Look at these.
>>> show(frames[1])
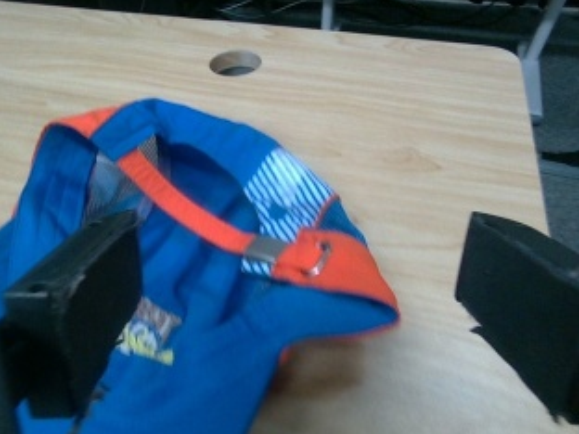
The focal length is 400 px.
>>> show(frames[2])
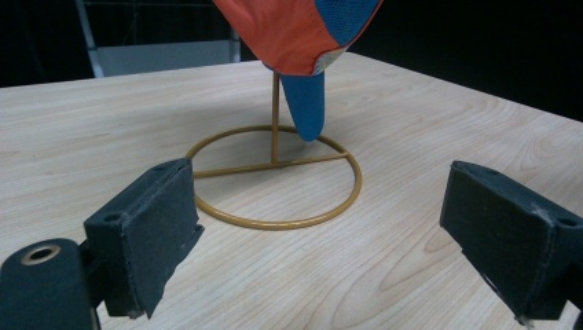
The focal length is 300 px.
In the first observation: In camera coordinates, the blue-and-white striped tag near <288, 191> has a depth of 0.219m.
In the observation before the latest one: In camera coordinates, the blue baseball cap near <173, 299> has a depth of 0.206m.
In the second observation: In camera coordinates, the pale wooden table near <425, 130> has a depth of 0.373m.
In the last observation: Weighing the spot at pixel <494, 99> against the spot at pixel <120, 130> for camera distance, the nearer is the spot at pixel <120, 130>.
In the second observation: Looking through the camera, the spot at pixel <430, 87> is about 0.536m away.
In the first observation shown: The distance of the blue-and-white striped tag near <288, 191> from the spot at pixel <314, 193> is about 0.015m.
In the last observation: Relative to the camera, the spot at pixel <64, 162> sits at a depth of 0.258m.
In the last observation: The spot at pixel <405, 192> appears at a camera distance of 0.255m.
